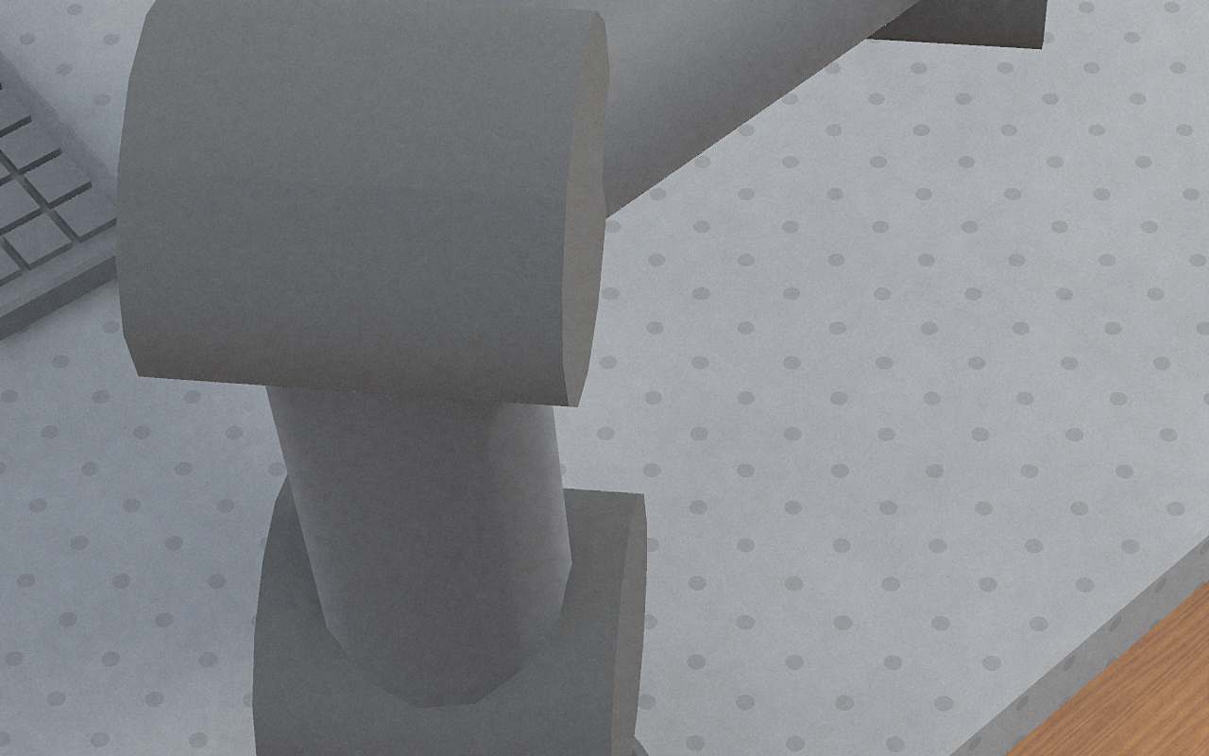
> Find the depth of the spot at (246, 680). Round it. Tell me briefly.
Looks like 110 cm.
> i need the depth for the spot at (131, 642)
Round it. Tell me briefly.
Around 111 cm.
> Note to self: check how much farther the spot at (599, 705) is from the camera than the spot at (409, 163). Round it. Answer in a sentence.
The gap is 18 cm.
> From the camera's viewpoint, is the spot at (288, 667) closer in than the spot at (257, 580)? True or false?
true
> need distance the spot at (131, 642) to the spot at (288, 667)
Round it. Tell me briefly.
Just about 20 cm.
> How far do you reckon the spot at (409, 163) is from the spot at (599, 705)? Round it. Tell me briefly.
Around 22 cm.
